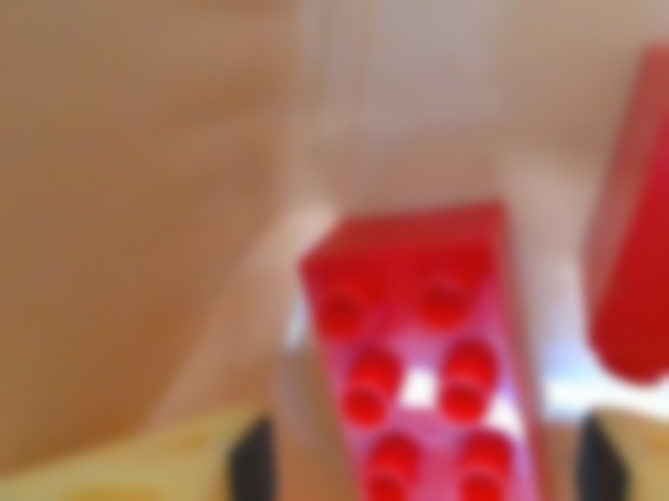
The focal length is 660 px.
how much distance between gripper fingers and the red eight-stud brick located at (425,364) 1.3 centimetres
